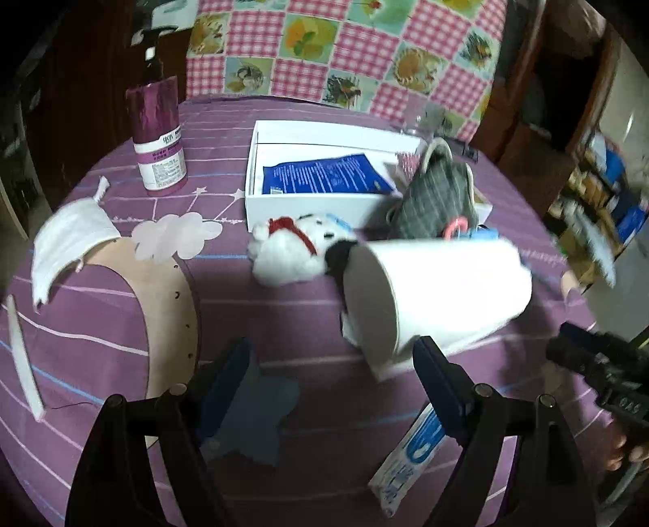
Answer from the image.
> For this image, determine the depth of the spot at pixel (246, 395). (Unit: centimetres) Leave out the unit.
12.7
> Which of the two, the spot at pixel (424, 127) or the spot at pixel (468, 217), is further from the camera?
spot at pixel (424, 127)
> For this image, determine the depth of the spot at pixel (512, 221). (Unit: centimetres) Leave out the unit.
32.7
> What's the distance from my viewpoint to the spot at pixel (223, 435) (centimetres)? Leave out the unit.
10.9
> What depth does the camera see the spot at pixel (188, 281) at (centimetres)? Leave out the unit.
16.6
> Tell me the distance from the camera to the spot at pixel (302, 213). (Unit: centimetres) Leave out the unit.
20.1
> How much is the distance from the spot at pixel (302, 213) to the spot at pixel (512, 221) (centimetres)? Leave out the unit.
35.2
